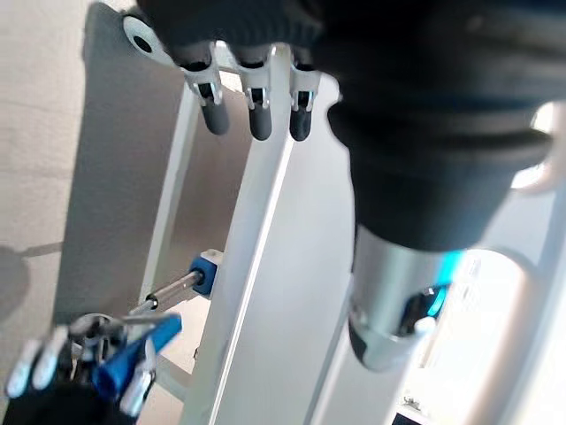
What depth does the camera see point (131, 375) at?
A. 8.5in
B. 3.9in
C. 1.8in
A.
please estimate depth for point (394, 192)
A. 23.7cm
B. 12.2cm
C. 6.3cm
C.
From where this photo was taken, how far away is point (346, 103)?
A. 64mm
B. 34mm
A.
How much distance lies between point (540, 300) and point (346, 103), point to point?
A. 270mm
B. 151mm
A.
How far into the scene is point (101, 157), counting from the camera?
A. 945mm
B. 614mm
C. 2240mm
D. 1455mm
B.
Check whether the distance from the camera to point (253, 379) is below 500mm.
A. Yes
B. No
A.
